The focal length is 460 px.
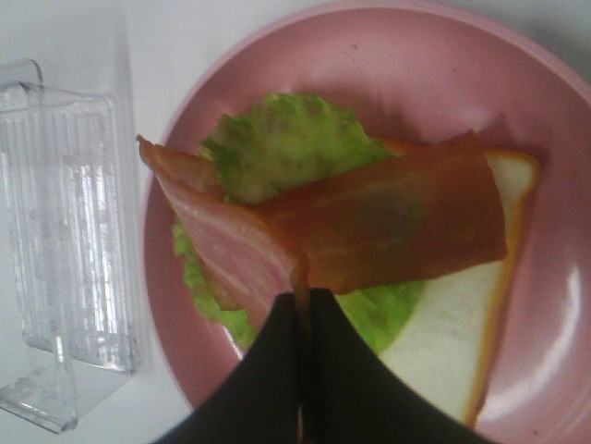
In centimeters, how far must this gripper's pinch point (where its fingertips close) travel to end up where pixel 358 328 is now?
5.8

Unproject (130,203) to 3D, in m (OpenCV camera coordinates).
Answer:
(-0.095, -0.001, 0.268)

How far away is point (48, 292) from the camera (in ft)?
1.043

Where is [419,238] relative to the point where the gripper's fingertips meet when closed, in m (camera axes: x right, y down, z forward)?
(0.040, -0.021, 0.030)

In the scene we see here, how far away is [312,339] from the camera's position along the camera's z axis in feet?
0.321

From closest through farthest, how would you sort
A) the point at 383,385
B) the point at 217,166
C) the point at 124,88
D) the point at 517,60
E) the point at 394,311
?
1. the point at 383,385
2. the point at 517,60
3. the point at 394,311
4. the point at 217,166
5. the point at 124,88

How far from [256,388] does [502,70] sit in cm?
12.9

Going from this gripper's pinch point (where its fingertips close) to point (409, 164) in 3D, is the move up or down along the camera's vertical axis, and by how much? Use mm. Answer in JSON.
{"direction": "up", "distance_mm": 45}

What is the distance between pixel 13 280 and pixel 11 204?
56mm

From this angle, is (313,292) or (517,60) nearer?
(313,292)

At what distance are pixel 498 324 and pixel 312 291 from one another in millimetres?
93

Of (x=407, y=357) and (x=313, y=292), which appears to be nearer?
(x=313, y=292)

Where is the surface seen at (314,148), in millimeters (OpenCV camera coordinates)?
(7, -21, 174)

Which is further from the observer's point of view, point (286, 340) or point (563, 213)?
point (563, 213)

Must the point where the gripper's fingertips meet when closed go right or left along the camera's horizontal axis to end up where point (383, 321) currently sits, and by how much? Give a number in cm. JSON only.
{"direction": "right", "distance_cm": 3.1}

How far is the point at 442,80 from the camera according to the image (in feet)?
0.549

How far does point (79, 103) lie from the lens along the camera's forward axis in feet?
0.914

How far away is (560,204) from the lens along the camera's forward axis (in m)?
0.156

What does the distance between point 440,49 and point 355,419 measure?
0.134 m

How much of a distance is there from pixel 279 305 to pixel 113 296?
0.209 m

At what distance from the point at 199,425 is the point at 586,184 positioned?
139mm

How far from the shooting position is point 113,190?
27.4 centimetres

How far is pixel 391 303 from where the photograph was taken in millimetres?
163

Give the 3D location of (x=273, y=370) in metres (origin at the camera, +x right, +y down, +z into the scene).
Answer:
(-0.004, 0.029, 0.081)

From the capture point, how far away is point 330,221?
16.6 centimetres

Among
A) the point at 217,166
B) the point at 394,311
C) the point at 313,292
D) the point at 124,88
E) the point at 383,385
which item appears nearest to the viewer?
the point at 383,385

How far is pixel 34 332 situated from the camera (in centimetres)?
33.3
